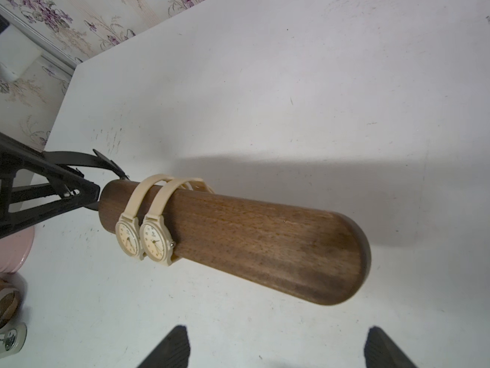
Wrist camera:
distance from fingertips to the dark wooden stand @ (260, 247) (cm)? No need to be exact. Return JSON.
Answer: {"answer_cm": 7}
